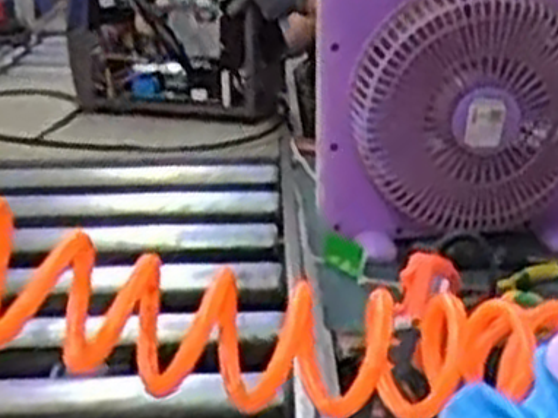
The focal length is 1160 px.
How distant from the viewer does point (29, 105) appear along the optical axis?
2.00m

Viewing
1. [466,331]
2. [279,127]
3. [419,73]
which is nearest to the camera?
[466,331]

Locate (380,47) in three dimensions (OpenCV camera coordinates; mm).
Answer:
(106, -168, 1212)

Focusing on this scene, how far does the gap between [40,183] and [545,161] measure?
76.3cm

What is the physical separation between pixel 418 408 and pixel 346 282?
27.34 inches

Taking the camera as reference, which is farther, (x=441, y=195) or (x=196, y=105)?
(x=196, y=105)

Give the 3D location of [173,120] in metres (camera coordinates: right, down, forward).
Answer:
(-0.174, -0.145, 1.924)

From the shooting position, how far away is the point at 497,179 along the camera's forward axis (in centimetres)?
122.6

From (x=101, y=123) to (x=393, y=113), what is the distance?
808mm

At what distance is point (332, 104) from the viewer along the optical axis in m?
1.25

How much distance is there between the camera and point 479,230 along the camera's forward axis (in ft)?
4.06

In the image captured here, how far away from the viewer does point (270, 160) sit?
176.8cm

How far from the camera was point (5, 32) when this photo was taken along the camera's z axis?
104.67 inches

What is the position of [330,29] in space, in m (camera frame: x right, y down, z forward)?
(0.055, -0.188, 1.224)

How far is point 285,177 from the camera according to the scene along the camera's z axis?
172.5cm

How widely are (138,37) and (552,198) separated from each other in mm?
1008

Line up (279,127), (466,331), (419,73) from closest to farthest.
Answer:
(466,331) < (419,73) < (279,127)

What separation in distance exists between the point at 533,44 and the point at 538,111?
72 millimetres

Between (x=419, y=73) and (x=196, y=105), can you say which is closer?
(x=419, y=73)

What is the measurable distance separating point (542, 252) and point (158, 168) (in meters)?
0.67

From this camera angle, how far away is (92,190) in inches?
63.91

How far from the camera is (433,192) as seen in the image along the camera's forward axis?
121.4cm

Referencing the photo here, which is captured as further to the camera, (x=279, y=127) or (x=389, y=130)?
(x=279, y=127)
